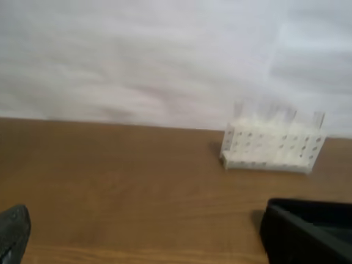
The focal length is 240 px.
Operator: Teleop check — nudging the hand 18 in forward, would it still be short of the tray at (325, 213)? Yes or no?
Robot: no
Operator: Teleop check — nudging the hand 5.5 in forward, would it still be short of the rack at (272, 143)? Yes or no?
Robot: yes
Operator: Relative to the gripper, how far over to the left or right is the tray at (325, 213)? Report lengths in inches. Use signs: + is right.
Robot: +10.2
